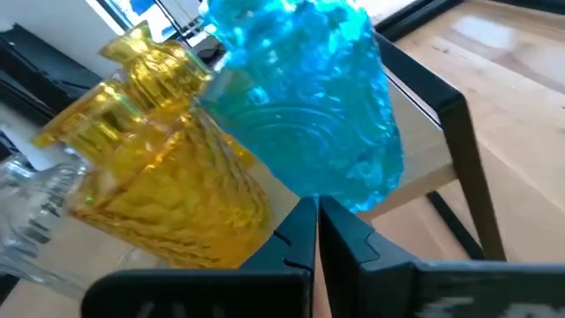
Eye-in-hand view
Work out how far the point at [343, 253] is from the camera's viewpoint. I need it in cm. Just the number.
6.8
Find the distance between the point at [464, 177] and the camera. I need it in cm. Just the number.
12.1
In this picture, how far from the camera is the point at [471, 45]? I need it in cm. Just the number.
40.3
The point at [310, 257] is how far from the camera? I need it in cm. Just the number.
6.2
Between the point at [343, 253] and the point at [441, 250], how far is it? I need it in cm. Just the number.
21.7
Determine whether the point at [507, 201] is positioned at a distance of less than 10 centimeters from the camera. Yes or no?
No
